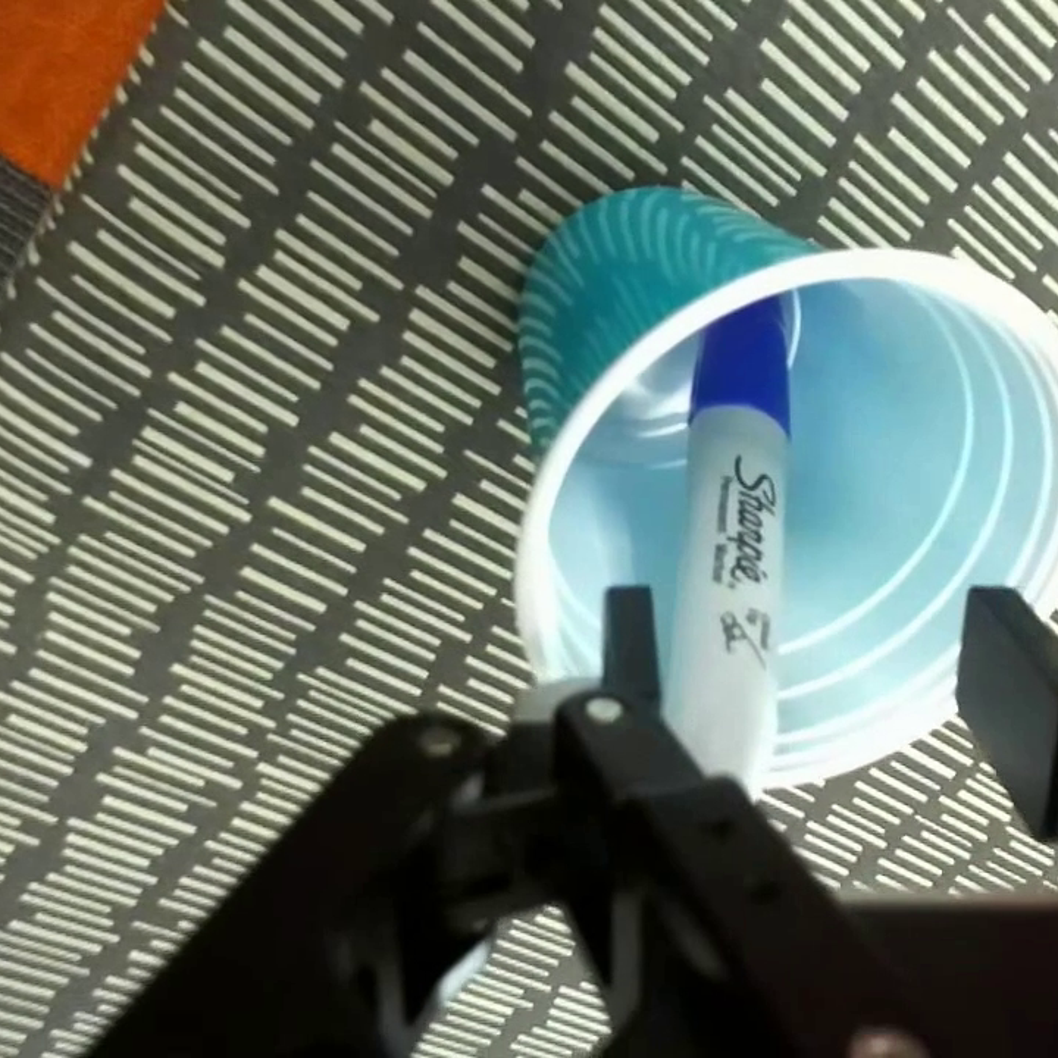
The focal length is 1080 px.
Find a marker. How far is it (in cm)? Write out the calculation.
Location: (739, 513)
Edge pixels: (684, 542), (784, 547)
Size in pixels = sqrt((784 - 684)^2 + (547 - 542)^2) = 100 px
True size: about 1.8 cm
Depth = focal length * true size / size in pixels = 1080 * 1.8 / 100 = 19.4 cm
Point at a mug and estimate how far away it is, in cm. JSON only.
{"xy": [897, 485], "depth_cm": 20.8}
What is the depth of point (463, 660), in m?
0.307
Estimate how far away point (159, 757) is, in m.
0.302
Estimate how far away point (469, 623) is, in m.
0.302
